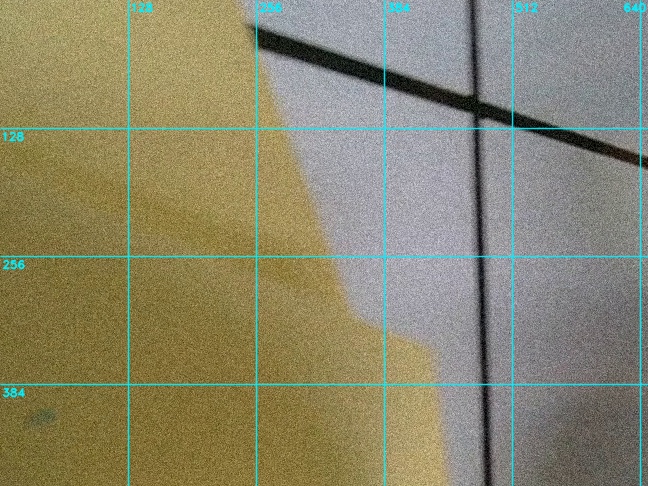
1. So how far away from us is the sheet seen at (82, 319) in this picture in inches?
Its depth is about 3.2 in.
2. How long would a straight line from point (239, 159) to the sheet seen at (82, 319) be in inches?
My estimate is 1.8 in.
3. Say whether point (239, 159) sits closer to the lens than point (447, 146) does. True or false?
True
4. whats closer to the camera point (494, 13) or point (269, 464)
That's point (269, 464).
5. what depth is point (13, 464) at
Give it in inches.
I'd say 3.2 in.
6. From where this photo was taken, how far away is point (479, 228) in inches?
6.3 in from the camera.
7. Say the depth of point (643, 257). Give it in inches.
I'd estimate 8.3 in.
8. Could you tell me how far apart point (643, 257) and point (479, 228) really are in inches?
I get 3.2 in.
